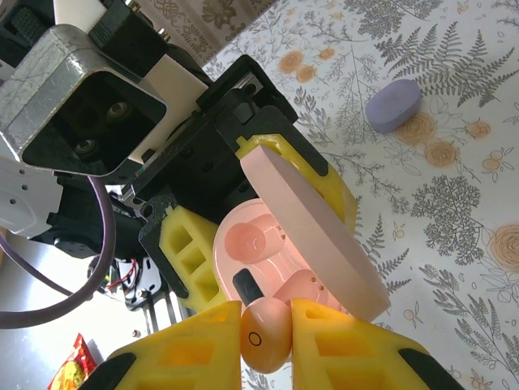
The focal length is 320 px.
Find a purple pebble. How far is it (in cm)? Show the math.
Pixel: (393, 105)
Edge pixels: (370, 123), (418, 87)
Size in the image = √((418 - 370)² + (123 - 87)²) = 60 px
True size ≈ 6.0 cm
Depth = focal length · true size / size in the image = 320 · 6.0 / 60 = 32.0 cm
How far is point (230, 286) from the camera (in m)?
0.117
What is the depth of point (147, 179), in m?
0.146
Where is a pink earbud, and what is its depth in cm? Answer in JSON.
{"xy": [266, 333], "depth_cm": 8.3}
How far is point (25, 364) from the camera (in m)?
0.509
